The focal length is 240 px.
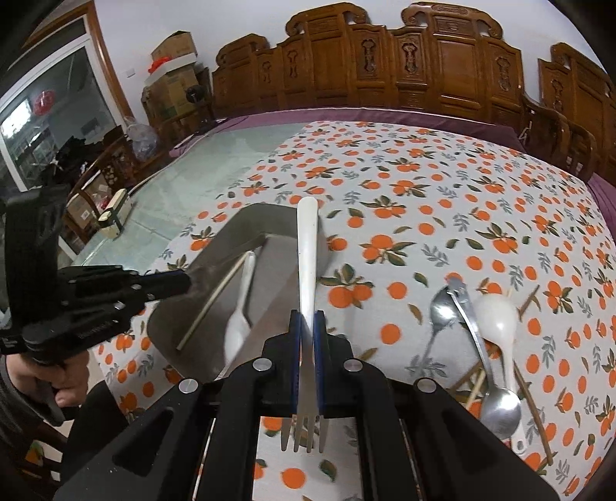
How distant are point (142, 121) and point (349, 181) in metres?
2.200

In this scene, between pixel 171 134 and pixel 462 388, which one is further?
pixel 171 134

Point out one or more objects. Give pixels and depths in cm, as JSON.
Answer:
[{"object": "grey metal tray", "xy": [216, 251], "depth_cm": 27.6}, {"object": "metal fork", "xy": [307, 270], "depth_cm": 13.2}]

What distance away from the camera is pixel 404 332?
202 millimetres

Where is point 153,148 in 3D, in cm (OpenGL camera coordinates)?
(-119.8, 87.5, -142.8)

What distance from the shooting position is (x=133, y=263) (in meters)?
0.390

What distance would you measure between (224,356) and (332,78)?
141.1cm

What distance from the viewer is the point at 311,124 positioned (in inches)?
24.73

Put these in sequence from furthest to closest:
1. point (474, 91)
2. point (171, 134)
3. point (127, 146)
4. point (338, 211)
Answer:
point (171, 134) > point (127, 146) > point (474, 91) > point (338, 211)

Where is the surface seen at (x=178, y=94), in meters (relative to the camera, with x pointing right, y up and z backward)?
(-1.015, 1.316, -1.340)

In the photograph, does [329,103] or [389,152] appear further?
[329,103]

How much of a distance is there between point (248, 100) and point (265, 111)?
0.193m

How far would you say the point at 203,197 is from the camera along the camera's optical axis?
0.476m

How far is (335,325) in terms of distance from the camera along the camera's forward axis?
0.225 metres

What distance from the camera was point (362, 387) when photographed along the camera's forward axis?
6.7 cm

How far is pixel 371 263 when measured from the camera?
262 mm

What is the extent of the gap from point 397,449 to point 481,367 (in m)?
0.185

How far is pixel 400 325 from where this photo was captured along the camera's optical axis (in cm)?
20.7
